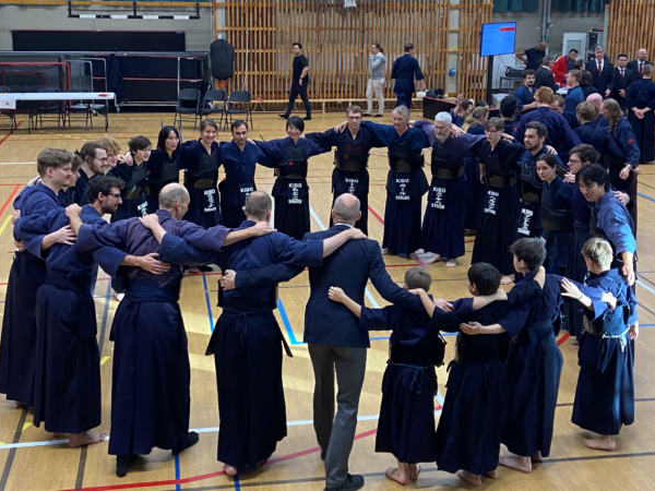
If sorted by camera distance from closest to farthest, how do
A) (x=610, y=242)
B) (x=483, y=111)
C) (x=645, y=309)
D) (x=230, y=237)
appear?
1. (x=230, y=237)
2. (x=610, y=242)
3. (x=645, y=309)
4. (x=483, y=111)

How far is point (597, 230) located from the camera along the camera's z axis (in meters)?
6.56

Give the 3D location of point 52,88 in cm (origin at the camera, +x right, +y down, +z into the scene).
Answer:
(-686, -392, 1991)

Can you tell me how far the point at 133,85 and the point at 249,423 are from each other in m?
18.1

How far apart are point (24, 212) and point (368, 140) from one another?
459 cm

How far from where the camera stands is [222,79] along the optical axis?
21.1m

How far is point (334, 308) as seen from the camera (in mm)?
4906

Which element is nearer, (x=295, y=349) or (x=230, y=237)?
(x=230, y=237)

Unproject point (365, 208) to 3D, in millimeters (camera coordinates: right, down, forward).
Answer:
(461, -448, 9724)

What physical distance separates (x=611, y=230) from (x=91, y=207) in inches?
155

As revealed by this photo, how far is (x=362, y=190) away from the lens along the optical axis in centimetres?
961

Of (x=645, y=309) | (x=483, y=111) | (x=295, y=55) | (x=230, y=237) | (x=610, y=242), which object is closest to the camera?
(x=230, y=237)

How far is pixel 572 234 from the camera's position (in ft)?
23.7

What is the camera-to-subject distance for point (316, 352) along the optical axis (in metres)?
5.00

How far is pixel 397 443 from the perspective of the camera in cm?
504

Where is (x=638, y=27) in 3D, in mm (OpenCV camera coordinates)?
(9303, -6524, 23733)

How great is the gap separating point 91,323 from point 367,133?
4.81 m

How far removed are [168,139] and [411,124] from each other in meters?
2.93

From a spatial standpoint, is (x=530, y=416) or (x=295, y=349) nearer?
(x=530, y=416)

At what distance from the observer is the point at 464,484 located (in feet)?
16.9

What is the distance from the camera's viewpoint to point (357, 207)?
16.6 ft

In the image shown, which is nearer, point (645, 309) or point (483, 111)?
point (645, 309)

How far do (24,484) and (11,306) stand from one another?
142 centimetres
